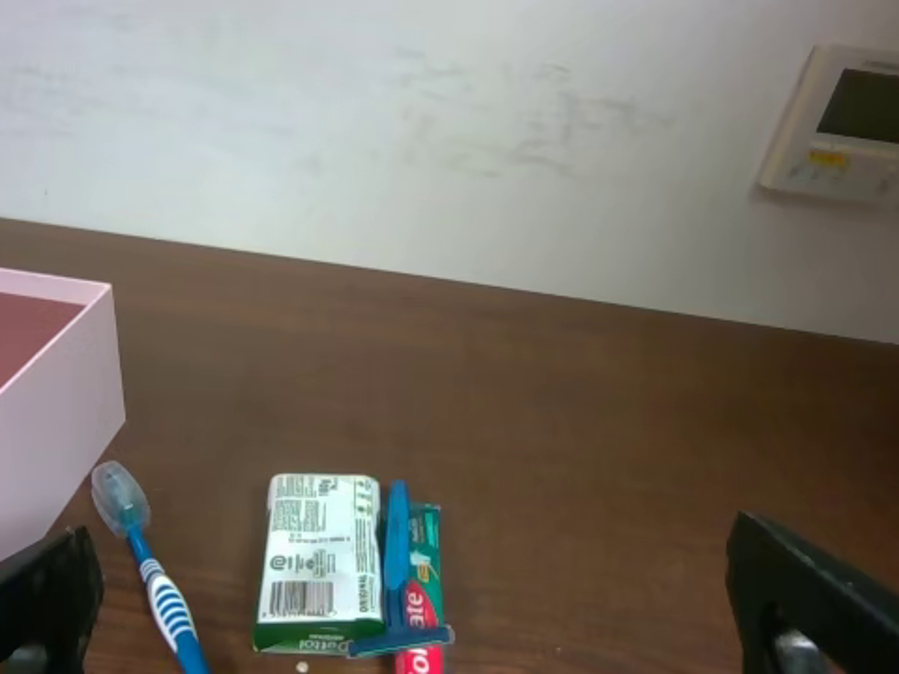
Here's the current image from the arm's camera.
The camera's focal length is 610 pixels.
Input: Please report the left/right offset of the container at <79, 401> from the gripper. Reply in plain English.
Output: Something like 6.2 inches left.
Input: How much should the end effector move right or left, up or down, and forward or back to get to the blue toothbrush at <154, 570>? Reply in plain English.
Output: The blue toothbrush at <154, 570> is 4.1 inches left, 5.3 inches down and 5.0 inches forward.
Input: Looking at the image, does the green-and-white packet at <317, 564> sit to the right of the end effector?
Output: no
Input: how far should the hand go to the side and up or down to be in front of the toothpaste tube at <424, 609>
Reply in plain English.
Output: Move the gripper 0.5 inches right and 5.4 inches down.
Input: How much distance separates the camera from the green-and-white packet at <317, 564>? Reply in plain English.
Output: The camera is 10.2 inches from the green-and-white packet at <317, 564>.
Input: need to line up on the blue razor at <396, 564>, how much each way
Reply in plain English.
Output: It needs 0.1 inches right and 5.2 inches down.
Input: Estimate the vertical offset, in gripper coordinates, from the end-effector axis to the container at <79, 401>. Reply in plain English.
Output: The up/down offset of the container at <79, 401> from the tool axis, in gripper coordinates, is 3.4 inches down.
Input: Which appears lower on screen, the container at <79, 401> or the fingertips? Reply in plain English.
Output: In the photo, the fingertips appear lower than the container at <79, 401>.
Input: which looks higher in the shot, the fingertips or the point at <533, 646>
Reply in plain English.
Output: In the shot, the fingertips appear higher than the point at <533, 646>.
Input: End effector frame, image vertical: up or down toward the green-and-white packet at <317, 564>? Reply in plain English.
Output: Down in the wrist-cam view.
